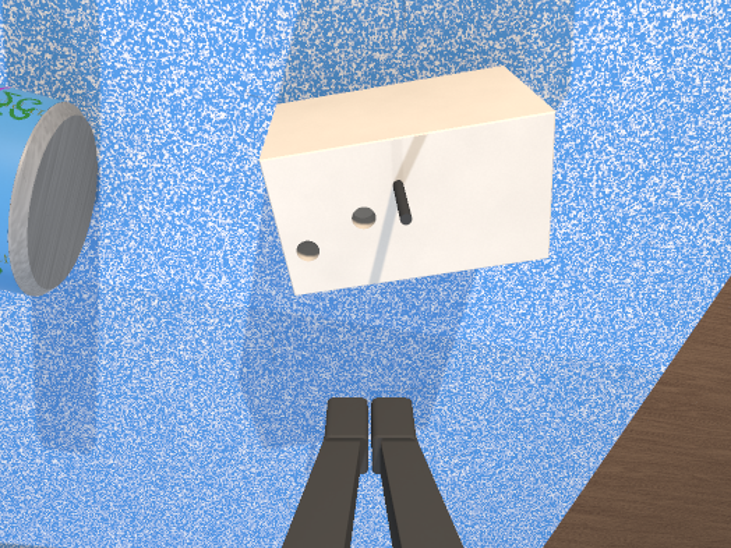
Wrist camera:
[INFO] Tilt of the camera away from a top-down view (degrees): 31
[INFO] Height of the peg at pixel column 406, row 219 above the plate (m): 0.030
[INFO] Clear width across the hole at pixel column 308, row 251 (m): 0.009
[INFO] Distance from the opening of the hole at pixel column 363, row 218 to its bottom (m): 0.010
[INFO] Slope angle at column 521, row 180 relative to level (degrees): 0
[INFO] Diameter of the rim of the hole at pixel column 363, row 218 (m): 0.009
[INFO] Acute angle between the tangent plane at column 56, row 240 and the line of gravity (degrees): 0
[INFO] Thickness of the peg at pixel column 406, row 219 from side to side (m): 0.004
